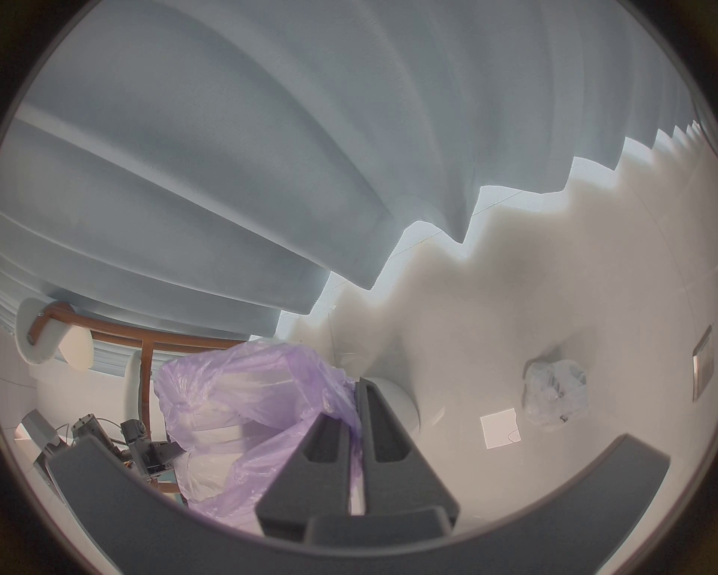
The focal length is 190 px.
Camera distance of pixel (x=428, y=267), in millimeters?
397
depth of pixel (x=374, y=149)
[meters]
0.228
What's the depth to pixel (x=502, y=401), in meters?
0.246
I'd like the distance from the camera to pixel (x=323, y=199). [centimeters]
25.5
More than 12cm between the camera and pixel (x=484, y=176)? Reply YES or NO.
YES
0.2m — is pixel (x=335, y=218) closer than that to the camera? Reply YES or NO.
NO
